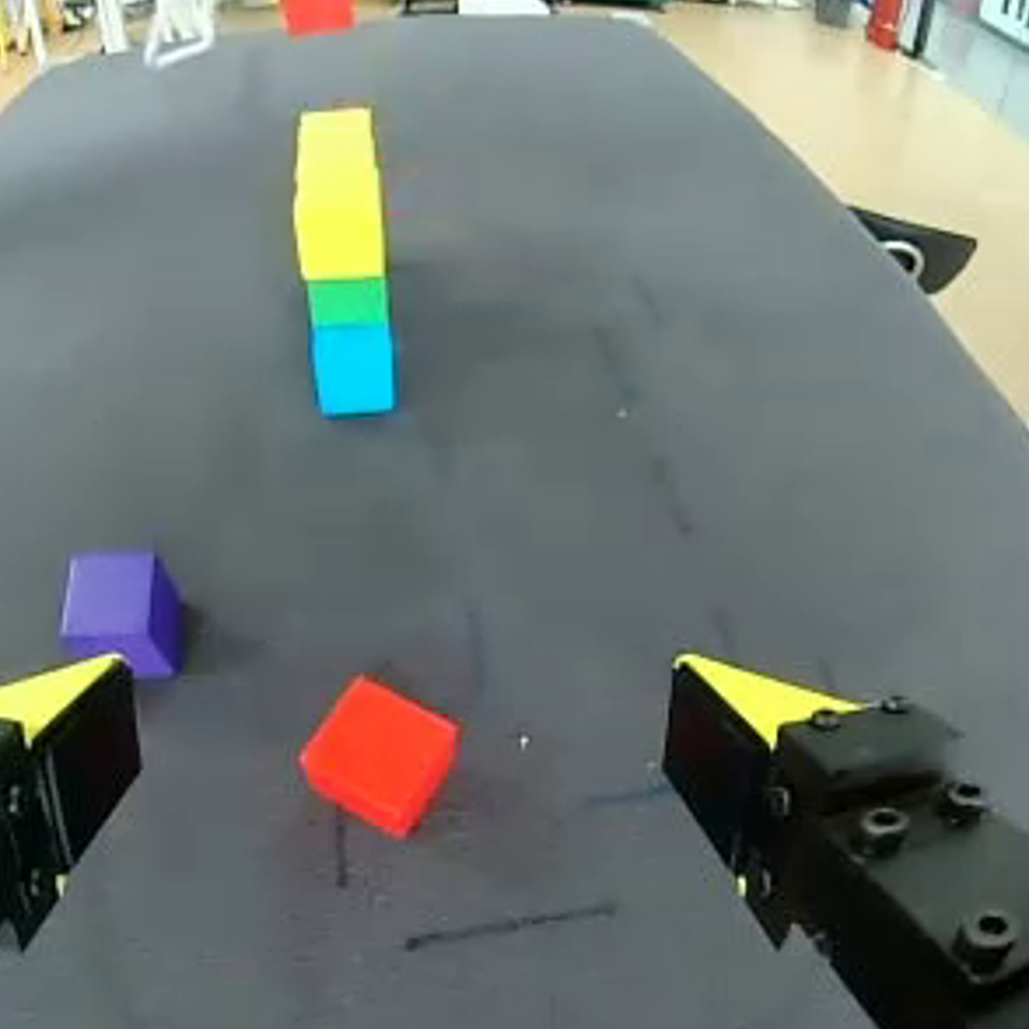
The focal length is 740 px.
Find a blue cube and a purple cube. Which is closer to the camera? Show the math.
Blue cube: at (355, 379), depth ≈ 29.1 cm
Purple cube: at (120, 607), depth ≈ 20.2 cm
Depths: 20.2 < 29.1
Answer: purple cube
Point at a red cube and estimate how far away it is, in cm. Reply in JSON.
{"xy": [379, 757], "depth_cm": 17.2}
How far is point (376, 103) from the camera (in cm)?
54.3
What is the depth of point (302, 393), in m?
0.310
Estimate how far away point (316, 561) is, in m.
0.250
